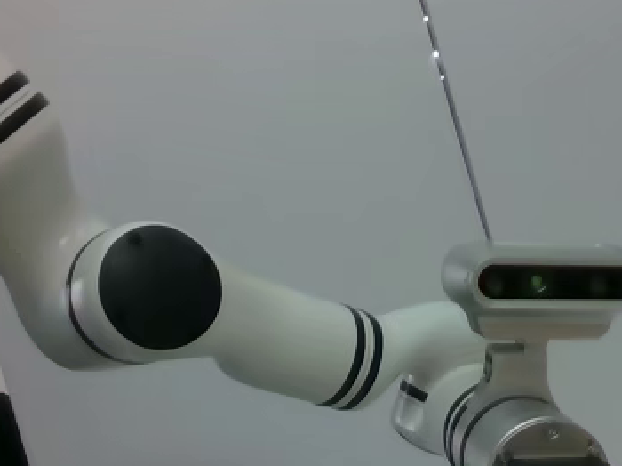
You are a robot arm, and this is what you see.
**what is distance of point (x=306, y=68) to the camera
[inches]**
35.7 in

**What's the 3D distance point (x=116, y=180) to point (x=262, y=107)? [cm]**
13.5 cm

